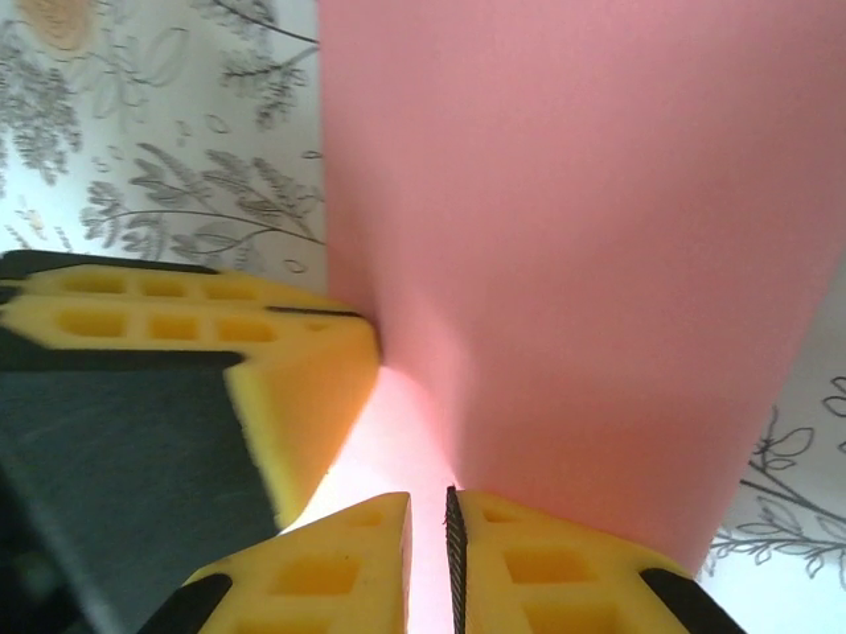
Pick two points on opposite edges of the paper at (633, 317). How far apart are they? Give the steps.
Physical span: about 7.9 cm
Endpoints: (368, 317), (810, 317)
Span in the image = 810 - 368 = 442 px
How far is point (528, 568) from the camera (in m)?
0.071
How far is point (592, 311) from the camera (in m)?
0.084
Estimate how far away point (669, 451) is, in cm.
8.4
